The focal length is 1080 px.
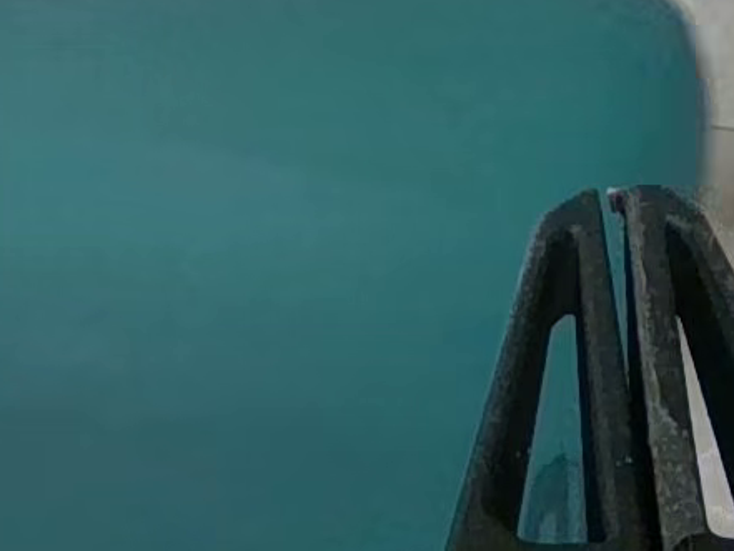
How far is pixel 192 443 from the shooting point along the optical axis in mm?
228

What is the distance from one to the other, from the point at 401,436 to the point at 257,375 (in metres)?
0.037

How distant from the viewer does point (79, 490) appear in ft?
0.754

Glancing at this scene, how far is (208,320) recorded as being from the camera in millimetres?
250

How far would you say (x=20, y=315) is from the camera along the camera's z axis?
0.871ft

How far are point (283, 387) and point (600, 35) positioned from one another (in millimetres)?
140

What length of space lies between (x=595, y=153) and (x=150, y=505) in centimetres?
13.3

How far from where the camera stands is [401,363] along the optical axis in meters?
0.229

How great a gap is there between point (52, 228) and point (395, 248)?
0.300 feet

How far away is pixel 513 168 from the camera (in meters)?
0.264

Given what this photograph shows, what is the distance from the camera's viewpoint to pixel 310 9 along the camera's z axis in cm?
33.2

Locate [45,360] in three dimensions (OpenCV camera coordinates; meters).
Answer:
(-0.070, 0.019, 0.254)

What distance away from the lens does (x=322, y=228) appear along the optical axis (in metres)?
0.262

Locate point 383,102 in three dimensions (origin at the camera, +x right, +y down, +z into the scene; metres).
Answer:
(0.005, -0.046, 0.290)

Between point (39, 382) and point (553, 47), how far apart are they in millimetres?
157

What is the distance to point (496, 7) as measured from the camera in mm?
313

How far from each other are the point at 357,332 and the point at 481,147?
6.4cm

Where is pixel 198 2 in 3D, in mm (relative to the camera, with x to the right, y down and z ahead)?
(-51, -86, 348)
